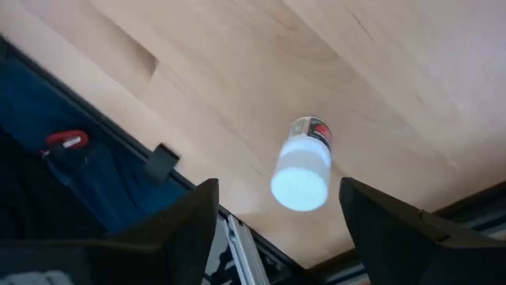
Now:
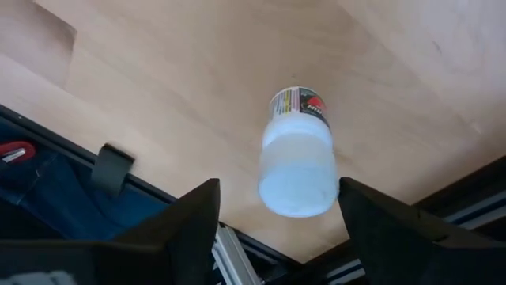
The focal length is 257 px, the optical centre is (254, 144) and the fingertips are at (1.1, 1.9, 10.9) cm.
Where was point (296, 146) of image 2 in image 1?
[301, 158]
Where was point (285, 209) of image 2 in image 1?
[291, 204]
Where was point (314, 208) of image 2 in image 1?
[312, 205]
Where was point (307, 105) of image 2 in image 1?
[314, 131]
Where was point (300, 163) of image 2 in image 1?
[303, 168]
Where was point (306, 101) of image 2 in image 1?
[313, 128]
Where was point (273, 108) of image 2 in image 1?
[290, 130]
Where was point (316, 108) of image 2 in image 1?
[321, 133]
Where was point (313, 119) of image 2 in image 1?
[317, 141]
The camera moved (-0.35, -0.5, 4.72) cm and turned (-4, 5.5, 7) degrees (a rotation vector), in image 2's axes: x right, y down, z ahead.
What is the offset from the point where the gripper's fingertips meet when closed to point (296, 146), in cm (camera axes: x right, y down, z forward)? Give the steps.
Match in image 1: (301, 158)
Lens distortion: small
With the camera's turn undone = (301, 158) rotated by (4, -5.5, -7) degrees = (276, 136)
Parallax in x = 276 - 296 = -20 px
Pixels from centre = 276 - 254 = 22 px
Depth = (focal length * move right - pixels from centre * move ahead) / parallax = (257 * (-0.35) - 22 * 4.72) / (-20) = (-89.95 - 103.84) / (-20) = -193.79 / (-20) = 9.7 cm
Right of the camera = (x - centre x) * depth / focal length = (296 - 254) * 9.7 / 257 = 1.6 cm
Down from the camera = (y - centre y) * depth / focal length = (146 - 144) * 9.7 / 257 = 0.1 cm
Offset = (right, down, depth) - fingertips = (1.6, 0.1, 9.7) - (1.1, 1.9, 10.9) = (0.5, -1.8, -1.2) cm
Between the fingers? no
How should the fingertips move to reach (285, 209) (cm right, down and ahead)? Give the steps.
Match in image 1: (291, 204)
Lens distortion: small
With the camera's turn undone = (291, 204) rotated by (4, -5.5, -7) degrees = (272, 182)
Parallax in y = 182 - 209 = -27 px
Pixels from centre = 182 - 144 = 38 px
Depth = (focal length * move down - pixels from centre * move ahead) / parallax = (257 * (-0.5) - 38 * 4.72) / (-27) = (-128.5 - 179.36) / (-27) = -307.86 / (-27) = 11.4 cm
Right of the camera = (x - centre x) * depth / focal length = (285 - 254) * 11.4 / 257 = 1.4 cm
Down from the camera = (y - centre y) * depth / focal length = (209 - 144) * 11.4 / 257 = 2.9 cm
Offset = (right, down, depth) - fingertips = (1.4, 2.9, 11.4) - (1.1, 1.9, 10.9) = (0.3, 1.0, 0.5) cm
Between the fingers? maybe
